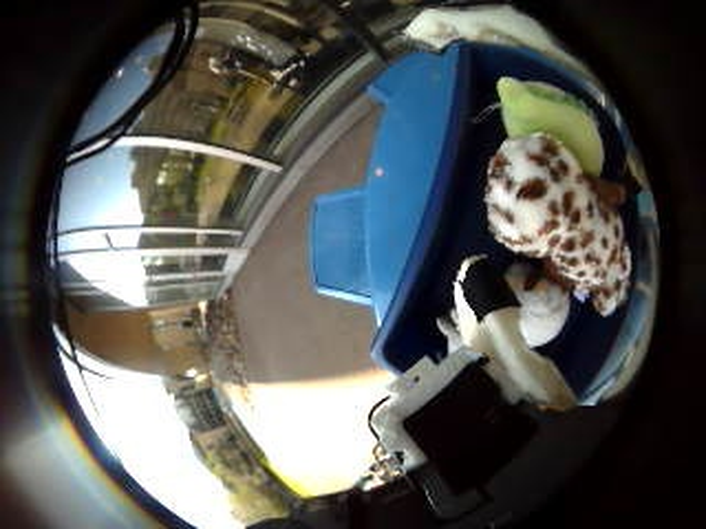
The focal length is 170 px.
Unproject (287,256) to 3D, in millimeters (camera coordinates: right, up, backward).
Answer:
(-682, 34, -1722)

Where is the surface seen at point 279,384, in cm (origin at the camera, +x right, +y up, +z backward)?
(-115.7, -197.9, -213.9)

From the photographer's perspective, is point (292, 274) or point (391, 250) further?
point (292, 274)

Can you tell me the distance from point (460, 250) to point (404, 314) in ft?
0.340

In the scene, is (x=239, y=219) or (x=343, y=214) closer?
(x=343, y=214)

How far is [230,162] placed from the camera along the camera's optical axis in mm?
1157

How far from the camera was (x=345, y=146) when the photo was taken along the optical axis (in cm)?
120.7

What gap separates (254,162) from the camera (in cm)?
116.7

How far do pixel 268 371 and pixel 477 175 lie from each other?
3.341m

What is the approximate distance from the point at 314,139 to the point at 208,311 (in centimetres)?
580.0

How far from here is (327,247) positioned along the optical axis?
2.554ft

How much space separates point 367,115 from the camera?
1066 mm

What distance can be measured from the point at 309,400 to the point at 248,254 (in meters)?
2.282

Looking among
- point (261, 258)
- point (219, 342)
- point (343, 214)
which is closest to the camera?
point (343, 214)

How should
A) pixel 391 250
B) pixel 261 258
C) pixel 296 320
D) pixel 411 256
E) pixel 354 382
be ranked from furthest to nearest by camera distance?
pixel 261 258 → pixel 296 320 → pixel 354 382 → pixel 391 250 → pixel 411 256

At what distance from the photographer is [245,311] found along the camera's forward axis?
8.789ft

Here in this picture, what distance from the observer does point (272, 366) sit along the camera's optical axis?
7.196ft

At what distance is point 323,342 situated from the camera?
57.03 inches

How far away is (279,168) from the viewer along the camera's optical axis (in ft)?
4.337

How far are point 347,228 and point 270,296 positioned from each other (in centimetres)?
178.1

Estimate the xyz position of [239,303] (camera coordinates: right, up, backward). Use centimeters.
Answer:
(-224.5, -86.1, -290.6)

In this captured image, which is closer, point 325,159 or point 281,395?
point 325,159

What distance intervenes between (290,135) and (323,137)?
34.1 cm
